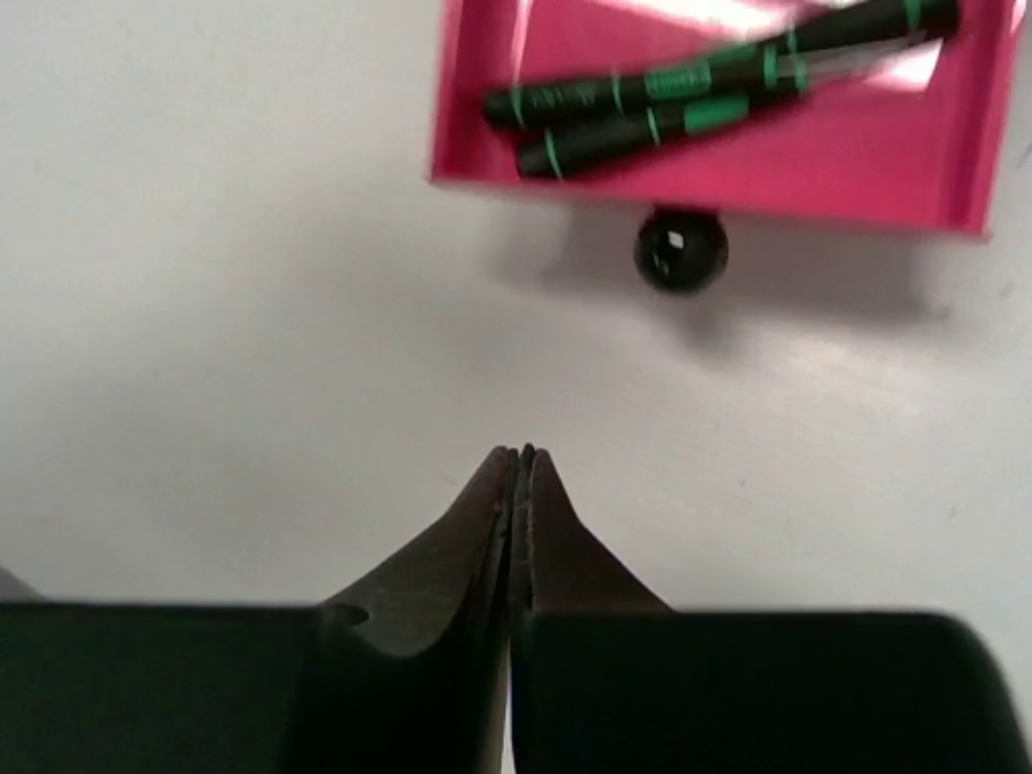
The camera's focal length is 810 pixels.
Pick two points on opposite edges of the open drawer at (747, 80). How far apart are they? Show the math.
Actual size ≈ 17.1 cm
Edges: (440, 80), (1010, 80)
Size in pixels = 1010 − 440 = 570 px
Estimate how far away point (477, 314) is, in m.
0.36
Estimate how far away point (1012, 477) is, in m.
0.29
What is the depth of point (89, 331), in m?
0.42
